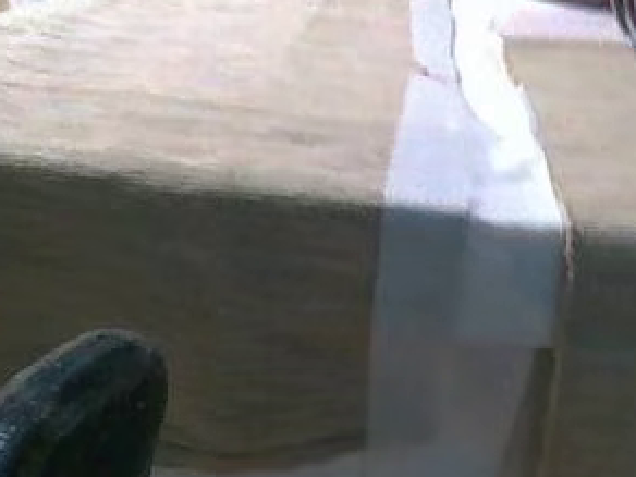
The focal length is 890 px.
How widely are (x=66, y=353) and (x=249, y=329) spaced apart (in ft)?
0.51

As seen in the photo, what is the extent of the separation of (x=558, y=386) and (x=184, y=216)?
11.0 centimetres

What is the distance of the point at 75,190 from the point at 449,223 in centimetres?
9.7

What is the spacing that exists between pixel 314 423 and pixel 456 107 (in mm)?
119

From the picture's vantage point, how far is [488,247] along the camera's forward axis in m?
0.22

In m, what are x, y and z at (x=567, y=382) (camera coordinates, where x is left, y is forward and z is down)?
(-0.068, 0.234, 0.039)

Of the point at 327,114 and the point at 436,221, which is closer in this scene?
the point at 436,221

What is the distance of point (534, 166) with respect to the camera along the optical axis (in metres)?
0.26

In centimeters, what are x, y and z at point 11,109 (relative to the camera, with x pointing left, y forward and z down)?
(8.8, 26.3, -3.6)

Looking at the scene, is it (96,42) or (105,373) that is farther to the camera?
(96,42)

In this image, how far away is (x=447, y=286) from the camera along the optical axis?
0.752 ft

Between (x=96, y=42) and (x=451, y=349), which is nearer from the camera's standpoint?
(x=451, y=349)

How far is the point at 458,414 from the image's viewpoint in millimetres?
255

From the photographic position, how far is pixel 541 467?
9.83 inches

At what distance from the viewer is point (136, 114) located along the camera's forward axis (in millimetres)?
270

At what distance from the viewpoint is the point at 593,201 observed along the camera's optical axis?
0.765 feet

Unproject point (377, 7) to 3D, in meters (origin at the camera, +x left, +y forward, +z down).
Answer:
(-0.031, 0.455, -0.115)

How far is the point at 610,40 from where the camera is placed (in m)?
0.43

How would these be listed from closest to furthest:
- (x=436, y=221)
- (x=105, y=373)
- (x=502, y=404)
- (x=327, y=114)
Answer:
1. (x=105, y=373)
2. (x=436, y=221)
3. (x=502, y=404)
4. (x=327, y=114)

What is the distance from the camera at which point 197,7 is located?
416mm

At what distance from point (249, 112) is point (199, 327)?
0.240 feet

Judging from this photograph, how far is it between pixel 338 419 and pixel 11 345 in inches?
3.80

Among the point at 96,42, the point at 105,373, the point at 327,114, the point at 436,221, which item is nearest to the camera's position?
the point at 105,373
